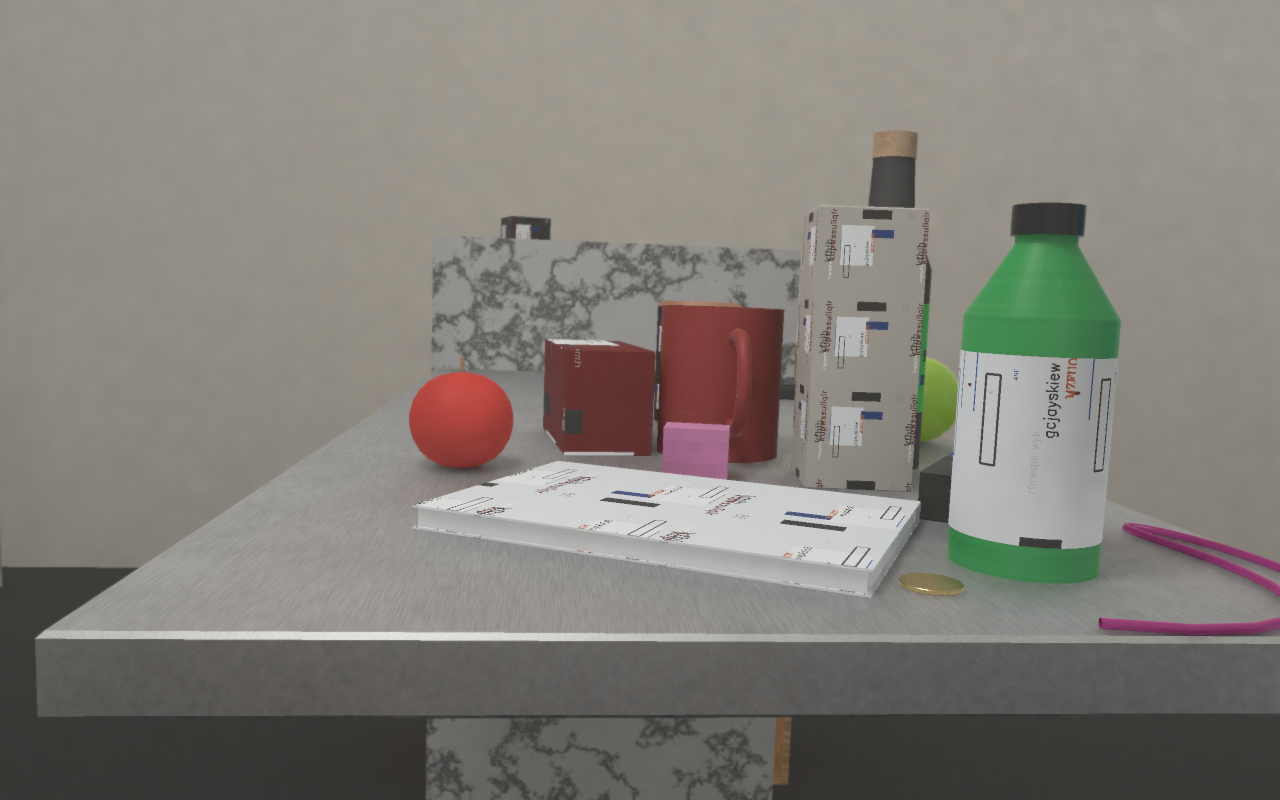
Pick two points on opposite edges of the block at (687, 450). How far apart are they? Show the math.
Actual span ≈ 4.0 cm
Edges: (663, 449), (728, 452)
Apparent span = √((728 - 663)² + (452 - 449)²) = 65 px
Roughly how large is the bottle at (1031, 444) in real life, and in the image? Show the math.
Actual span ≈ 15.9 cm
Edges: (1021, 580), (1051, 203)
Apparent span = √((1051 - 1021)² + (580 - 203)²) = 378 px
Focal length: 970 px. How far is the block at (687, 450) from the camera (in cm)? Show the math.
Depth = focal length · actual span / apparent span = 970 · 4.0 / 65 = 59.7 cm
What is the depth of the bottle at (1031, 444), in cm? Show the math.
Depth = focal length · actual span / apparent span = 970 · 15.9 / 378 = 40.8 cm
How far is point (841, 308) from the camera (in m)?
0.58
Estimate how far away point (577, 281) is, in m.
1.38
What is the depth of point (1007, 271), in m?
0.42
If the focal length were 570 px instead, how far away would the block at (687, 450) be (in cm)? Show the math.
Depth = focal length · actual span / apparent span = 570 · 4.0 / 65 = 35.1 cm
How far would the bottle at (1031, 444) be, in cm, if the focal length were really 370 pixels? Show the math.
Depth = focal length · actual span / apparent span = 370 · 15.9 / 378 = 15.6 cm
